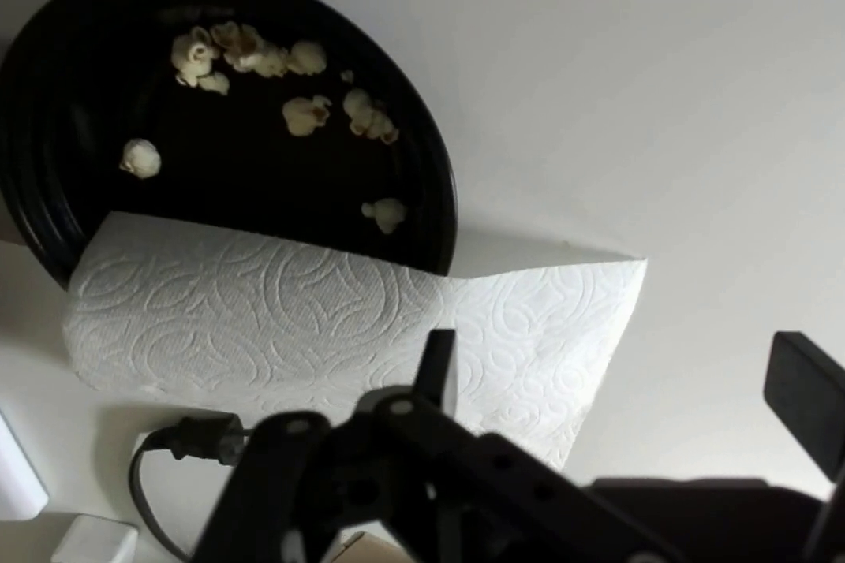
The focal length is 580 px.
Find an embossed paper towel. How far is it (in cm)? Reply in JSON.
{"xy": [259, 316], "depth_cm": 25.7}
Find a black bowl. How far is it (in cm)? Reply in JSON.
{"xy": [244, 169], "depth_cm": 27.5}
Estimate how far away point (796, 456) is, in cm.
39.4
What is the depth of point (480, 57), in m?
0.255
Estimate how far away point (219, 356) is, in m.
0.264
